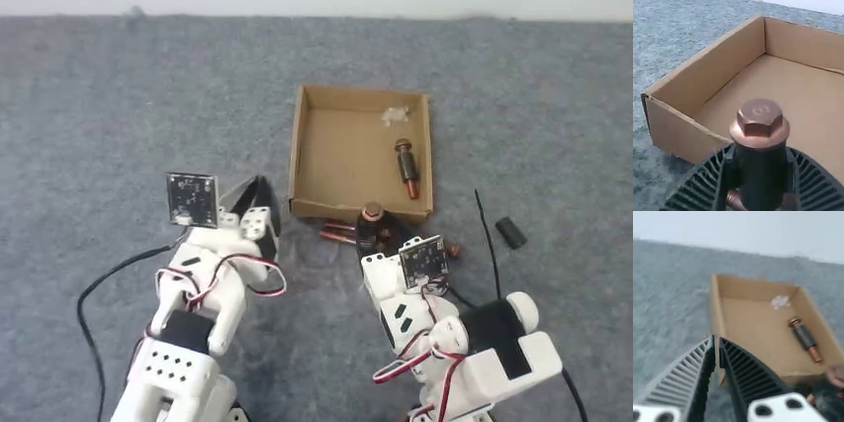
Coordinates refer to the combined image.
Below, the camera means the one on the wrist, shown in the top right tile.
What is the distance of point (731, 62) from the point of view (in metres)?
0.252

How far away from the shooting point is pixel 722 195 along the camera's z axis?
96 millimetres

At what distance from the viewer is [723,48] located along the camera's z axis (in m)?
0.236

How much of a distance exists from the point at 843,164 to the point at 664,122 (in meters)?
0.112

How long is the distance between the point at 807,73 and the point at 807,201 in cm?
19.6

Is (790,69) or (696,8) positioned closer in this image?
(790,69)

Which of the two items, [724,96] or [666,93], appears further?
[724,96]

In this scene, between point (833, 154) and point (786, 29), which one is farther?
point (786, 29)

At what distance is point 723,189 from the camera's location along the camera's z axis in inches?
3.85

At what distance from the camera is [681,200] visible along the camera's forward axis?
91mm

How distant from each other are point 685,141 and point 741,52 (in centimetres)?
11.6

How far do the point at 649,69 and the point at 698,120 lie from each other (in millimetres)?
97

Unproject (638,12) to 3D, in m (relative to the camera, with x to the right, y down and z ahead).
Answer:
(-0.129, -0.121, 0.402)

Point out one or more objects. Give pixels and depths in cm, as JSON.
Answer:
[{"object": "copper hex-head bolt", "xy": [759, 118], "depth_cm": 9.1}]

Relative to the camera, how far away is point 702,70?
0.218 meters

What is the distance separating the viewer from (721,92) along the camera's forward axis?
0.248 m

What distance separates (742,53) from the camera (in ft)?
0.860

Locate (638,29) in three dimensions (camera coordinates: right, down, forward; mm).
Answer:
(-115, -89, 361)
